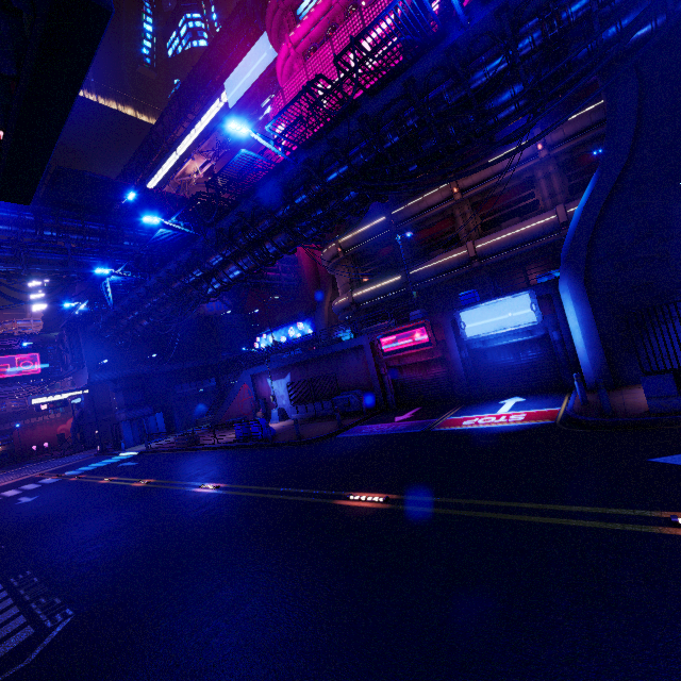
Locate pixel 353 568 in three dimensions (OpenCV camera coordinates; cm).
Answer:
(23, 388, 579)

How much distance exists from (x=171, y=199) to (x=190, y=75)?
3340 cm

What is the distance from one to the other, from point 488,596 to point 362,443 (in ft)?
32.5

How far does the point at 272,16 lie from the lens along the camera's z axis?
104 ft

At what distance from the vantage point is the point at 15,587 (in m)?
8.23

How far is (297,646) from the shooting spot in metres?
4.42

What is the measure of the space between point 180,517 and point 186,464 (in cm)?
941

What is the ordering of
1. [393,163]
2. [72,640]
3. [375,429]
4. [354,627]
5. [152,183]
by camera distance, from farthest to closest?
[152,183] → [375,429] → [393,163] → [72,640] → [354,627]

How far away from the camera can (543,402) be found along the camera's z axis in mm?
13844

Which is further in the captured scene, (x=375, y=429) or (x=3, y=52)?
(x=375, y=429)

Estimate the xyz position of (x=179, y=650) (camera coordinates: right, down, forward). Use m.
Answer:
(-2.29, 4.41, 4.84)

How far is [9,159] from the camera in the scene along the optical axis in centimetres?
291

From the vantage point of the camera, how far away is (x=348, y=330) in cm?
4341

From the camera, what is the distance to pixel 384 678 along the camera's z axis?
3699 mm

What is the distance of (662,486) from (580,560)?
2.72 m

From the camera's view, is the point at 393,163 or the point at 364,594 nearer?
the point at 364,594

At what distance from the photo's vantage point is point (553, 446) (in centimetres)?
903

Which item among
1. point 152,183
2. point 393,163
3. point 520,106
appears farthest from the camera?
point 152,183

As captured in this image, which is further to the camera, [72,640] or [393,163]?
[393,163]

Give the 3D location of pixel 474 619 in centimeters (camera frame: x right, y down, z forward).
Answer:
(164, 343, 418)

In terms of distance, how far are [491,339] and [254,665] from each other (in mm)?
16561

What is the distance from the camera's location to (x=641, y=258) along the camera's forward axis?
12094mm

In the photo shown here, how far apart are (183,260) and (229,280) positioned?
10.4 ft
